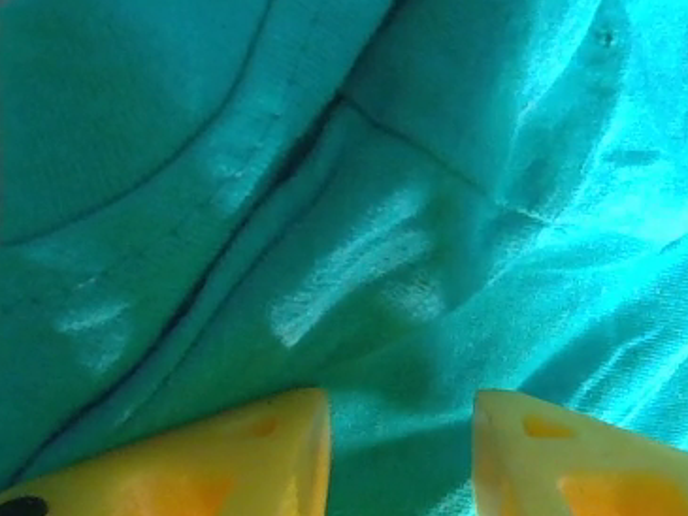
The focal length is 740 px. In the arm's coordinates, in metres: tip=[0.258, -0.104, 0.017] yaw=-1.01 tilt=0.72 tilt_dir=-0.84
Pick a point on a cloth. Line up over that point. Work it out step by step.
Cloth: pixel (528, 49)
Where the gripper would land: (398, 426)
Offset right in the picture ≈ 0.009 m
Offset up in the picture ≈ 0.049 m
Picture right, in the arm's axes = (cos(yaw), sin(yaw)) = (cos(-1.01), sin(-1.01)) = (0.532, -0.847)
Picture up, in the arm's axes = (-sin(yaw), cos(yaw)) = (0.847, 0.532)
Move = offset right × picture right + offset up × picture up = 0.009 × (0.532, -0.847) + 0.049 × (0.847, 0.532) = (0.046, 0.018) m
New position = tip + move = (0.258, -0.104) + (0.046, 0.018) = (0.304, -0.086) m
Length of the move = √(0.046² + 0.018²) = 0.049 m
Lined up already (within 0.02 m)? 0.049 ≥ 0.02, so no
